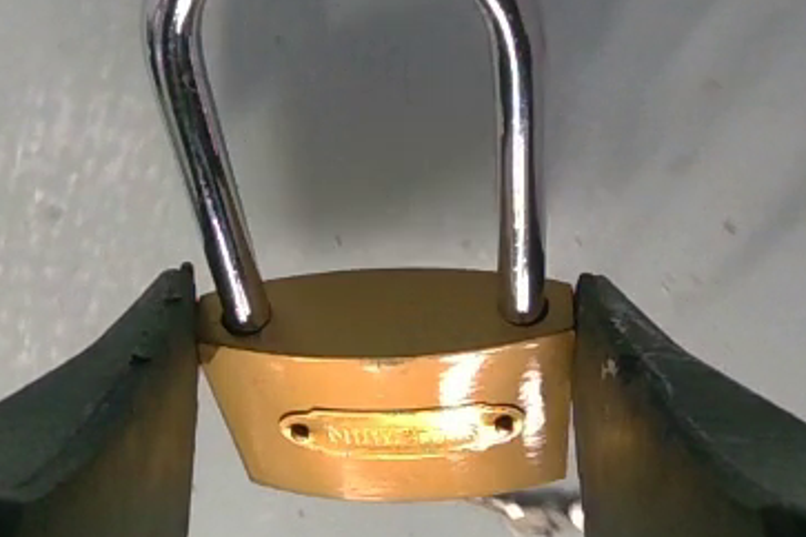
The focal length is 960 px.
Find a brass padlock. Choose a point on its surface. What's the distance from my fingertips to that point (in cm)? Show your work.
Where the fingertips would meet: at (401, 301), depth ≈ 14.9 cm
Brass padlock: at (387, 371), depth ≈ 12.8 cm
Forward = object depth - fingertip depth = 12.8 - 14.9 = -2.1 cm
Right of the fingertips ≈ -0.2 cm
Down from the fingertips ≈ 0.7 cm
Distance = sqrt(forward^2 + right^2 + down^2) = sqrt((-2.1)^2 + (-0.2)^2 + 0.7^2) = 2.2 cm
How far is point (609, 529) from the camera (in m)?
0.115
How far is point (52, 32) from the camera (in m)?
0.139
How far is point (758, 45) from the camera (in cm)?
15.4
